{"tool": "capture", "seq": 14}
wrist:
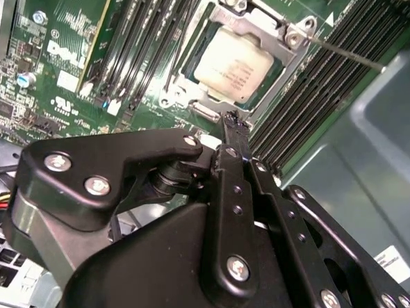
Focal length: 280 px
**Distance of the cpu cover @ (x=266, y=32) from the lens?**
The estimated depth of the cpu cover @ (x=266, y=32) from the camera is 16.3 centimetres.

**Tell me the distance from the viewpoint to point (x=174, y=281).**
The camera sees point (x=174, y=281) at a depth of 6.1 centimetres.

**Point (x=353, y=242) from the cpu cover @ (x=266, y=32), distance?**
From point (x=353, y=242) to the cpu cover @ (x=266, y=32) it is 12.4 centimetres.

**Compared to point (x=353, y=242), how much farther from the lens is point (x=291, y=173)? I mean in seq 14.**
Compared with point (x=353, y=242), point (x=291, y=173) is farther from the lens by 12.7 centimetres.

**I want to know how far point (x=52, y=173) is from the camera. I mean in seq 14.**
The distance between the lens and point (x=52, y=173) is 6.7 centimetres.

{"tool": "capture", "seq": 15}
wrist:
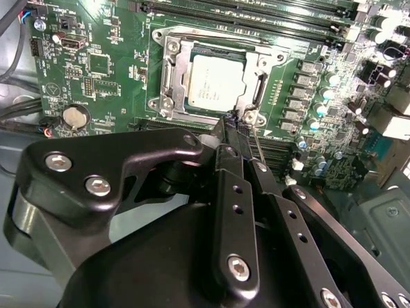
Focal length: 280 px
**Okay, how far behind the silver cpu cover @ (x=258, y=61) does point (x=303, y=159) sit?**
The depth of point (x=303, y=159) exceeds that of the silver cpu cover @ (x=258, y=61) by 3.4 centimetres.

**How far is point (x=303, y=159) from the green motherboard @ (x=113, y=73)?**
The green motherboard @ (x=113, y=73) lies at a distance from point (x=303, y=159) of about 17.6 centimetres.

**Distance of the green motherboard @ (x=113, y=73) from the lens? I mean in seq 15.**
The z-distance from the camera to the green motherboard @ (x=113, y=73) is 22.1 centimetres.

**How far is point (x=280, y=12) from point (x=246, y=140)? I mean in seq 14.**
The estimated distance from point (x=246, y=140) to point (x=280, y=12) is 8.4 centimetres.

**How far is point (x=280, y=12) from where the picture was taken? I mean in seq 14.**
The distance from the camera to point (x=280, y=12) is 16.7 centimetres.

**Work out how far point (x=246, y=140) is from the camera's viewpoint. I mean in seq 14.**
The distance from the camera to point (x=246, y=140) is 15.5 centimetres.

